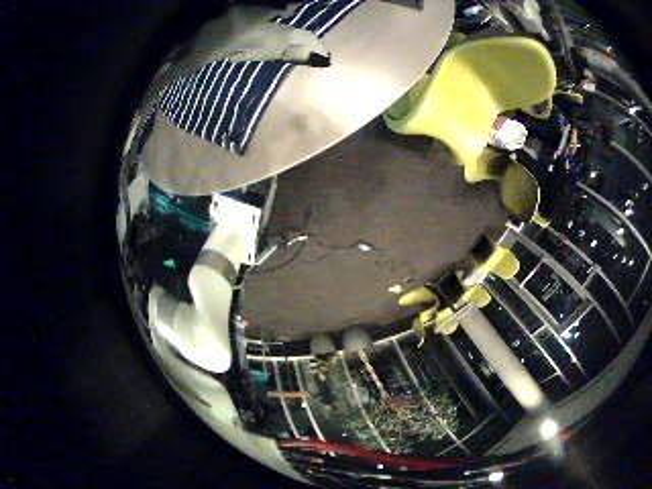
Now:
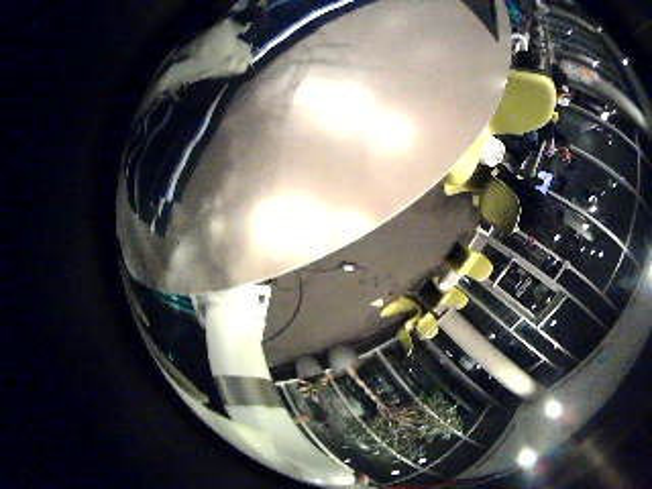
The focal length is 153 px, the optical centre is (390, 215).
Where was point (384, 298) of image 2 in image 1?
[402, 285]
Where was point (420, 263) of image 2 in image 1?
[442, 254]
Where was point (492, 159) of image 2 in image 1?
[512, 143]
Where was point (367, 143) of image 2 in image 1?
[295, 107]
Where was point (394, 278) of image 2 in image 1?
[413, 265]
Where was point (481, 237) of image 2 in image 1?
[512, 233]
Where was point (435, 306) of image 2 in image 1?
[454, 300]
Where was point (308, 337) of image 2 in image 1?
[325, 314]
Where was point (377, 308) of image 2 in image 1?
[395, 295]
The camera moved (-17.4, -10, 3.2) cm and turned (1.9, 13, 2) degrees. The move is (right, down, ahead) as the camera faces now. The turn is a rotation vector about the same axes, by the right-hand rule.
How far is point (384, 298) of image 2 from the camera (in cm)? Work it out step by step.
Same point in image 1: (402, 285)
Lens distortion: too large to triangulate
Estimated depth ≈ 201.3 cm
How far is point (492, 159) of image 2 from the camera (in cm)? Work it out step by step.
Same point in image 1: (512, 143)
Lens distortion: too large to triangulate
Estimated depth ≈ 118.5 cm
